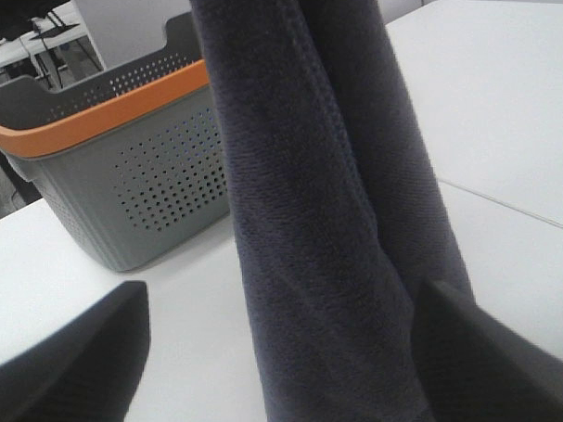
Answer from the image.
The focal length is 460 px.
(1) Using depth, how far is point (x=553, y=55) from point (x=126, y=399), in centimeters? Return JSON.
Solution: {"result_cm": 53.8}
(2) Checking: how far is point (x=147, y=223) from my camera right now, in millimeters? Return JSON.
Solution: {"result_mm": 382}
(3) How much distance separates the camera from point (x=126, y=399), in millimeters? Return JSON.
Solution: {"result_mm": 107}
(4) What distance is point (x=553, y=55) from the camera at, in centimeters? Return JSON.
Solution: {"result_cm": 48.7}
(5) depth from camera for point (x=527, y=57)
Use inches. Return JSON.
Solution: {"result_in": 19.5}
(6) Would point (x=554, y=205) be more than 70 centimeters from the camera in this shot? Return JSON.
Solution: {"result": false}
